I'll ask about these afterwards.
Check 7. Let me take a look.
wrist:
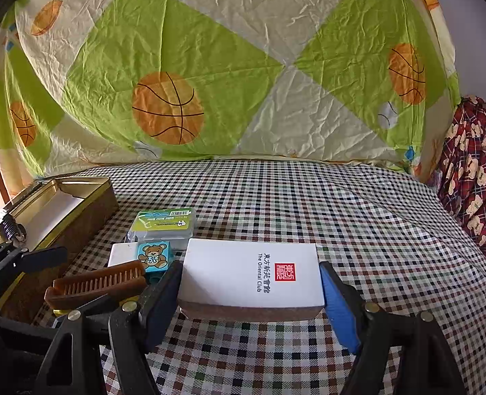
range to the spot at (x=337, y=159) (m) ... 0.427
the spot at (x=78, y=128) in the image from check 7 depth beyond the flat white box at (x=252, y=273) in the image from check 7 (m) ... 0.282
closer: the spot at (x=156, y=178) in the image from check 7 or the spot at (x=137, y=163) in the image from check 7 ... spot at (x=156, y=178) in the image from check 7
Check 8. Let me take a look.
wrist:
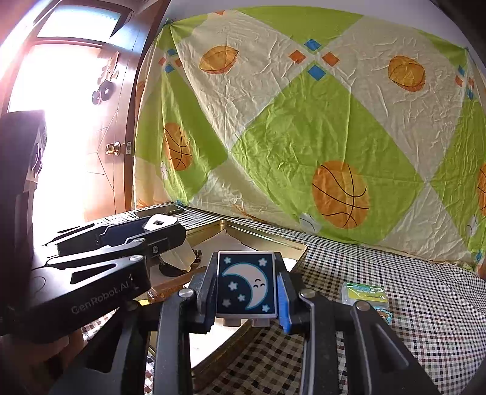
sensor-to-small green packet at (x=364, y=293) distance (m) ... 0.213
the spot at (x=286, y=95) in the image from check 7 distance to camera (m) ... 0.365
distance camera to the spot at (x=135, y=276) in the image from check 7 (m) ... 0.134
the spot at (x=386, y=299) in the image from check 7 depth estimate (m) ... 0.151
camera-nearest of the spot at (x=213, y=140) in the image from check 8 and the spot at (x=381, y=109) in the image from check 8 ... spot at (x=381, y=109) in the image from check 8
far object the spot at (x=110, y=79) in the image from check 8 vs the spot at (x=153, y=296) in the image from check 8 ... spot at (x=110, y=79) in the image from check 8
